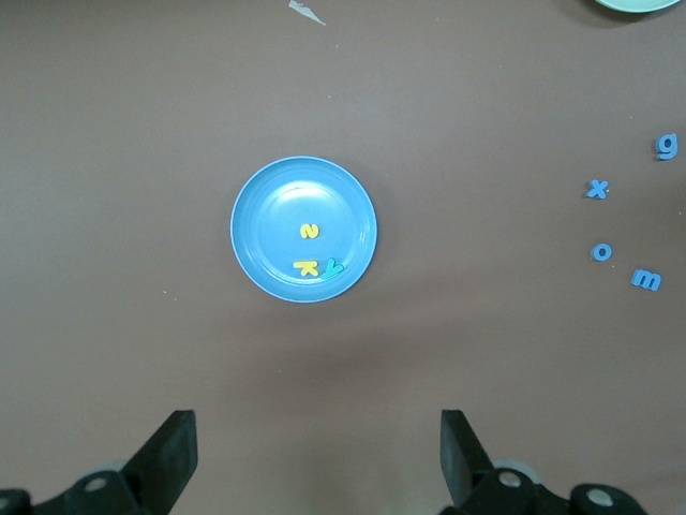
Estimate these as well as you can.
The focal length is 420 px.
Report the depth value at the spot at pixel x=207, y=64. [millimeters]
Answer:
554
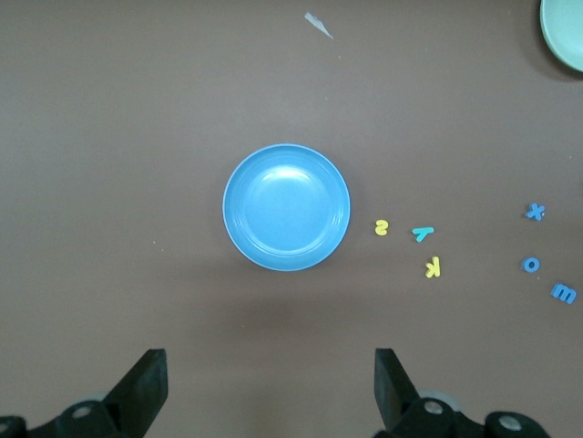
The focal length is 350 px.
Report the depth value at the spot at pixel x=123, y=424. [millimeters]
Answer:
113
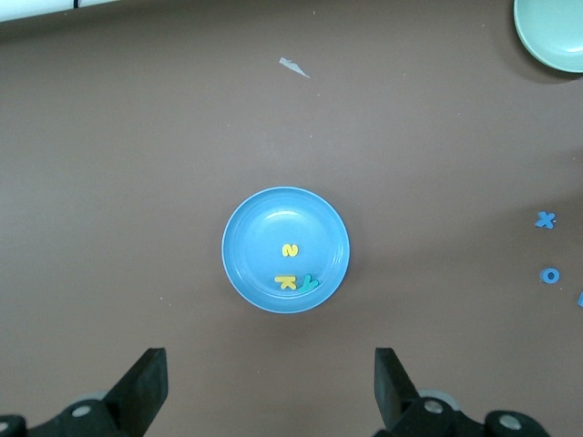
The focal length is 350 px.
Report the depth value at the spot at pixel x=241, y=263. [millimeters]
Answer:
562
